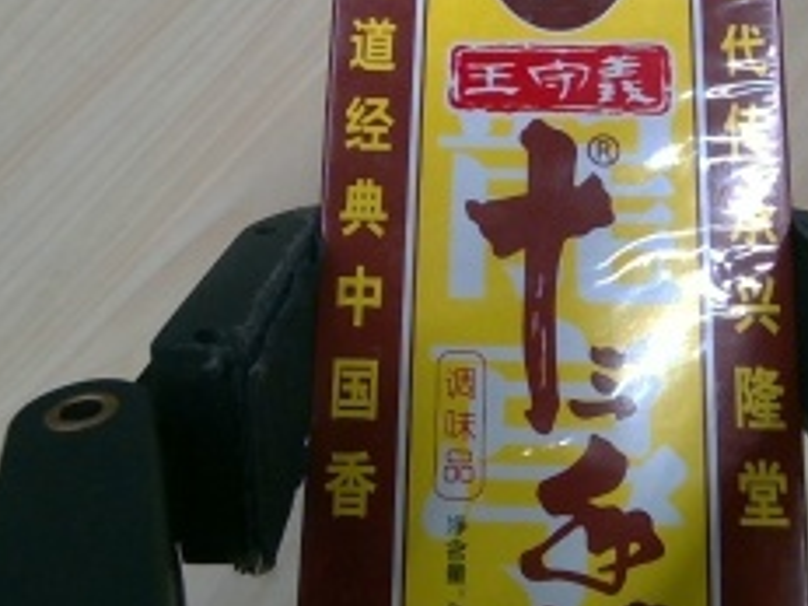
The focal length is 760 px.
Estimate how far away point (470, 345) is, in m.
0.081
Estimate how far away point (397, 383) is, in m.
0.080
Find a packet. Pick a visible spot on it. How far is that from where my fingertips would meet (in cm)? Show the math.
Where the fingertips would meet: pixel (547, 264), depth ≈ 11.4 cm
Packet: pixel (557, 446), depth ≈ 7.9 cm
Ahead = object depth − fingertip depth = 7.9 − 11.4 = -3.5 cm
Right of the fingertips ≈ -0.2 cm
Down from the fingertips ≈ 1.7 cm
Straight-line distance = √(ahead² + right² + down²) = √((-3.5)² + (-0.2)² + 1.7²) = 3.9 cm
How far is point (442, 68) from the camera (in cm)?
8.7
